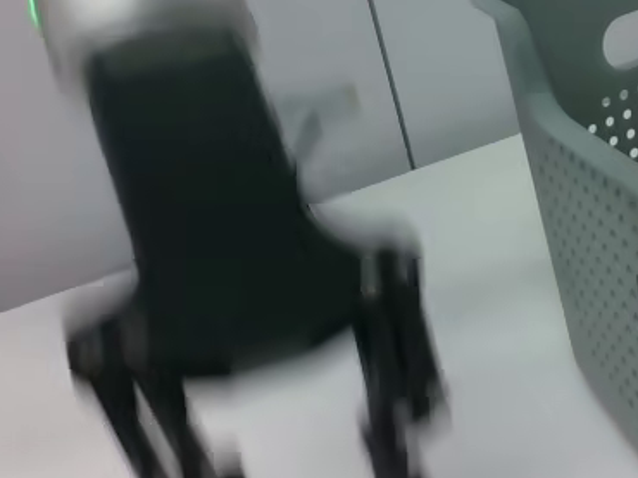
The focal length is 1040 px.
range to the surface at (287, 387) = 56.4 centimetres
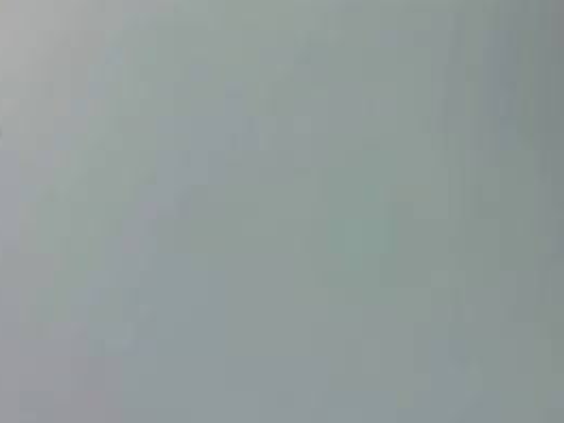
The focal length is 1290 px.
range to the surface at (86, 183) = 23.6 centimetres
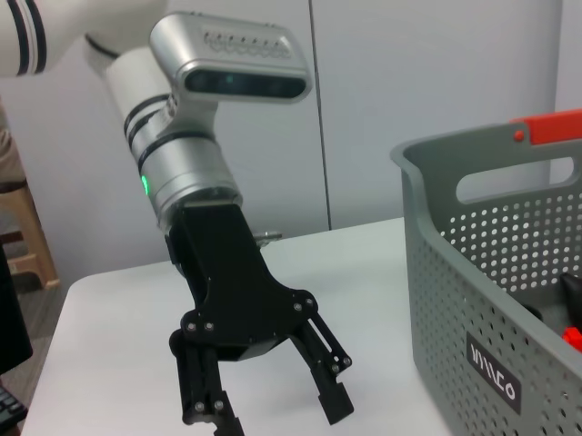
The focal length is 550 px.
range to the surface at (432, 86) = 75.9 centimetres
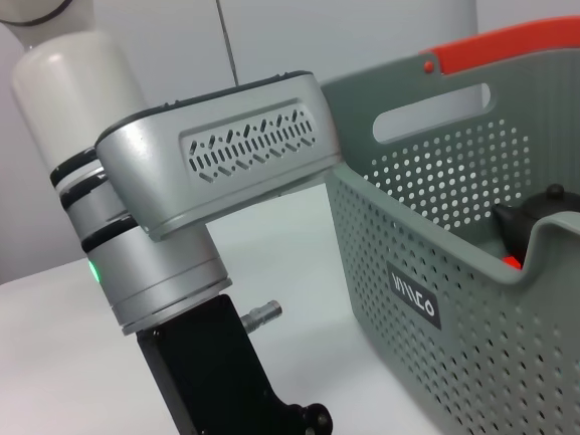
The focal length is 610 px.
range to the surface at (365, 106) = 48.0 centimetres
